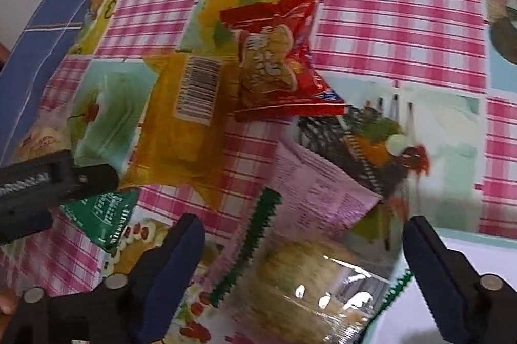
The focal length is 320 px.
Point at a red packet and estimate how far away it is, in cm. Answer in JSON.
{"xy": [279, 82], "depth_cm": 17.6}
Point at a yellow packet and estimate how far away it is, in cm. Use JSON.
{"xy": [193, 96], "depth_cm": 17.8}
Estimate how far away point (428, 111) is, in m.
0.18
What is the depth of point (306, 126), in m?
0.20
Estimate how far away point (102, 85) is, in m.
0.26
